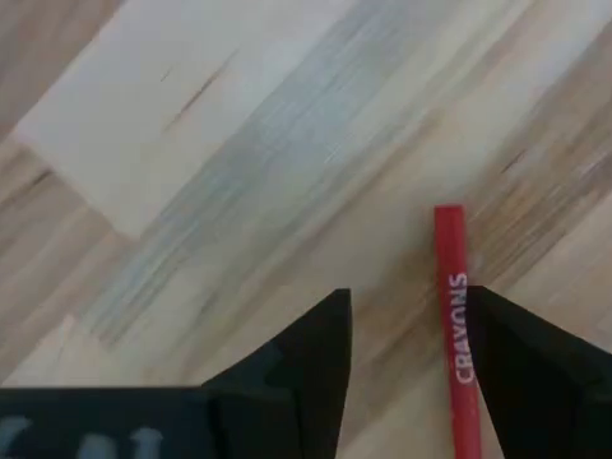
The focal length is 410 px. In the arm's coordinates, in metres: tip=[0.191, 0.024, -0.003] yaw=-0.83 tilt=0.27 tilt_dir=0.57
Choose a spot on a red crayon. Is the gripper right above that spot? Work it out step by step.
Red crayon: at (453, 318)
Spot straight below the gripper: (402, 296)
Error right in the image ~ 0.013 m
Error up in the image ~ -0.005 m
Image right, in the arm's axes = (cos(yaw), sin(yaw)) = (cos(-0.83), sin(-0.83)) = (0.675, -0.738)
Image up, in the arm's axes = (-sin(yaw), cos(yaw)) = (0.738, 0.675)
Move = error right * image right + error up * image up = 0.013 * (0.675, -0.738) + (-0.005) * (0.738, 0.675) = (0.005, -0.013) m
New position = tip + move = (0.191, 0.024) + (0.005, -0.013) = (0.196, 0.011) m
Length of the move = sqrt(0.005**2 + (-0.013)**2) = 0.014 m
Lined up (within 0.02 m)? 0.014 < 0.02, so yes
